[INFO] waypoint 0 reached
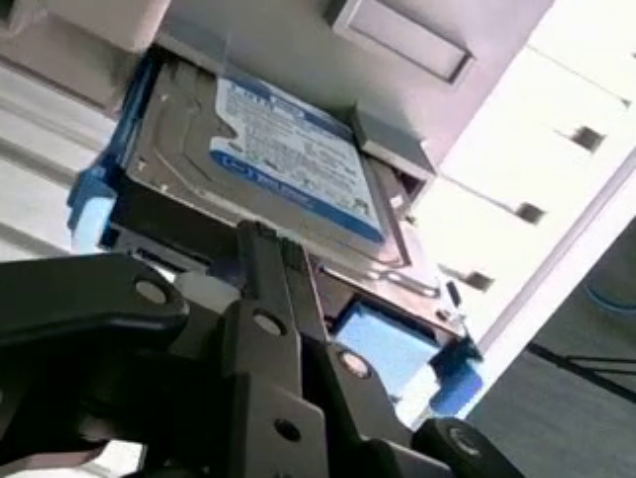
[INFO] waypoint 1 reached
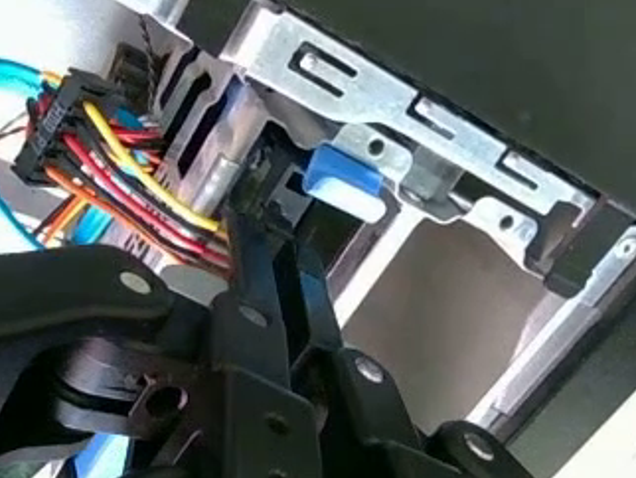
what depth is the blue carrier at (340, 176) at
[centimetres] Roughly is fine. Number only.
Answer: 16
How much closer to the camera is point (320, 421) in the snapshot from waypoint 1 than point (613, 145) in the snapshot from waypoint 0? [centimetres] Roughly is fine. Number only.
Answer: 25
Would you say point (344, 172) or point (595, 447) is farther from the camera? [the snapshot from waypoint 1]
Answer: point (595, 447)
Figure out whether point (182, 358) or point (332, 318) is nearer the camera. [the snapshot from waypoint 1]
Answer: point (182, 358)
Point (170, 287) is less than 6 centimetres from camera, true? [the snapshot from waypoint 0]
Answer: Nope
